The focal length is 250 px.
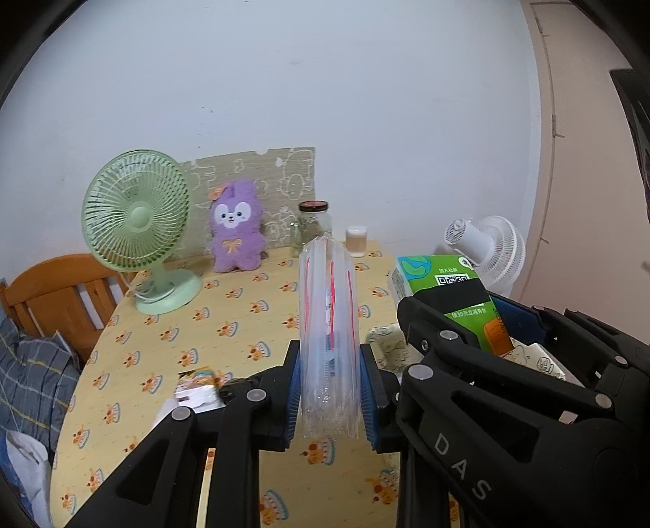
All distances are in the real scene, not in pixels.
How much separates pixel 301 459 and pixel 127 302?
1.743ft

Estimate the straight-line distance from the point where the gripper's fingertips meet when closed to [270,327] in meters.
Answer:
0.296

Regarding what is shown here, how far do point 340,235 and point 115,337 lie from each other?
0.645 metres

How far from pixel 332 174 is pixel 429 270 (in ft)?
1.921

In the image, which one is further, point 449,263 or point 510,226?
point 510,226

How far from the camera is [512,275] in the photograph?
59.7cm

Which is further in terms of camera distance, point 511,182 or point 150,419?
point 511,182

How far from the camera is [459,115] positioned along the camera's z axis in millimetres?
616

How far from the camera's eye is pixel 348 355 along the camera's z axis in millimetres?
100

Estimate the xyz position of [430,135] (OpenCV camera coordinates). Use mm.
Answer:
(325, -468, 638)

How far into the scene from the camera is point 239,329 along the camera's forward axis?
403 mm

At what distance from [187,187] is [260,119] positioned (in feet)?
0.951

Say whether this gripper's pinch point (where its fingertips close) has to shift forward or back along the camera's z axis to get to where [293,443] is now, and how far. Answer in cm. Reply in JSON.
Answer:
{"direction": "forward", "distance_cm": 10.3}

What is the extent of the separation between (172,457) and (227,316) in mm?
415

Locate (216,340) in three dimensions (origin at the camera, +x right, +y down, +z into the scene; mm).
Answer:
(-183, 93, 377)

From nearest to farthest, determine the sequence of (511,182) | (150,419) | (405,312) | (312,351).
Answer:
1. (312,351)
2. (405,312)
3. (150,419)
4. (511,182)

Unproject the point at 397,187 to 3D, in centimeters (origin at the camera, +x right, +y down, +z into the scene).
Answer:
(21.2, -29.5, 70.2)

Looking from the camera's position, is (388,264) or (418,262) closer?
(418,262)

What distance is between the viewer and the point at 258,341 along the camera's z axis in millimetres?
378

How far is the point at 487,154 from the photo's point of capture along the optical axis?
710mm

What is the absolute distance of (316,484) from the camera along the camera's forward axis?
191mm

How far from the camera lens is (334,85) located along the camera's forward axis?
509 mm

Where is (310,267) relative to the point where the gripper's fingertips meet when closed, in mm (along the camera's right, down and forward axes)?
(-8, -43, -5)

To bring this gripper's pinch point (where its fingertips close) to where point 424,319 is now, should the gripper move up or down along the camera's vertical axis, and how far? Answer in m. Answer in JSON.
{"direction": "up", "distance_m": 0.019}

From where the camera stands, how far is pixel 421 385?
58mm

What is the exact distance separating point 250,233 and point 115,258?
318 millimetres

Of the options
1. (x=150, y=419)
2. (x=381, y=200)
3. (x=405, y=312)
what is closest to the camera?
(x=405, y=312)
